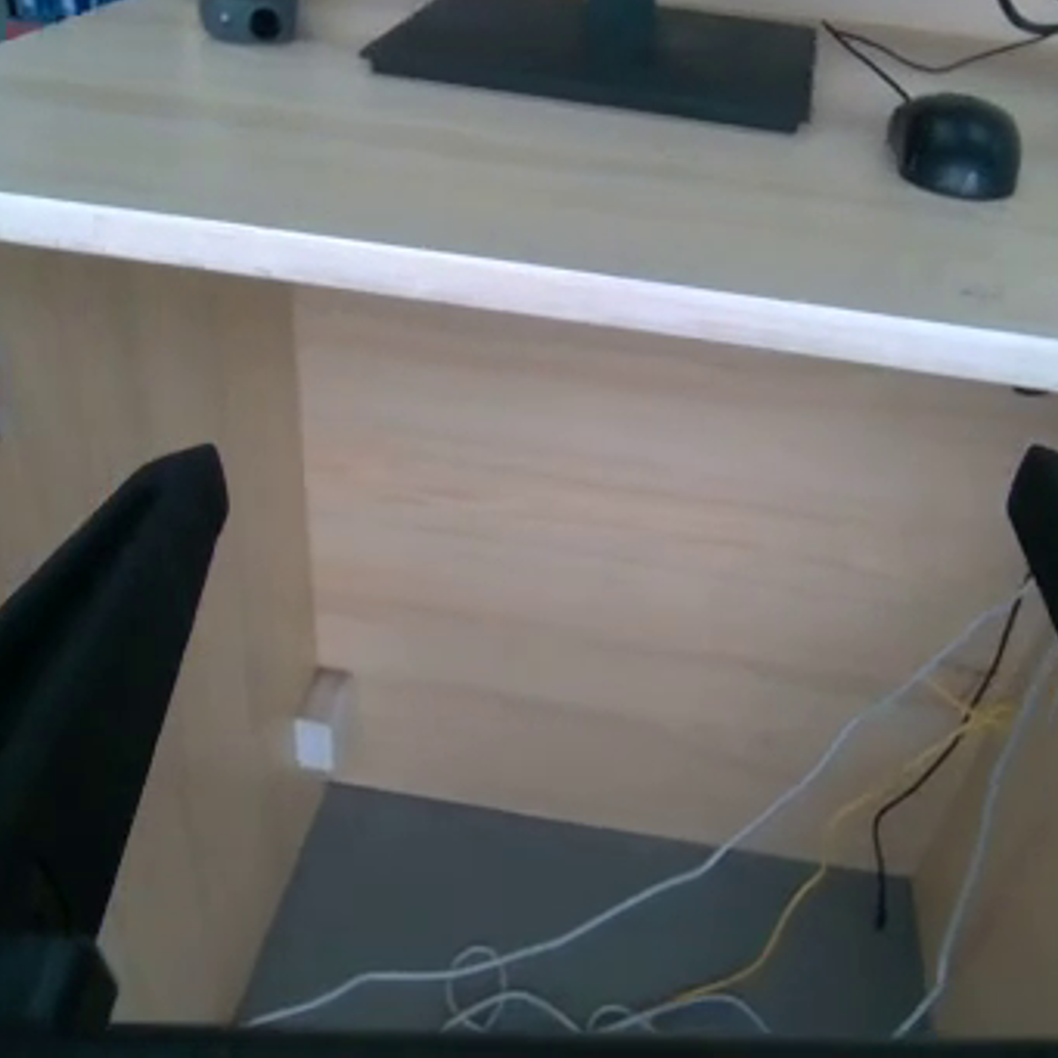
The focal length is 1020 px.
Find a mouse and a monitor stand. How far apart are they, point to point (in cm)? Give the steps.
Mouse: pixel (957, 138), depth ≈ 42.5 cm
Monitor stand: pixel (618, 51), depth ≈ 52.5 cm
Difference in the image plane ≈ 15.9 cm
Depth difference = 52.5 - 42.5 = 10.0 cm
Straight-line distance = √(difference in the image plane² + depth difference²) = √(15.9² + 10.0²) = 18.8 cm
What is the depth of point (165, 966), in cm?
82.1
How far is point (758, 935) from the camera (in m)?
1.08
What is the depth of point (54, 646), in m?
0.09
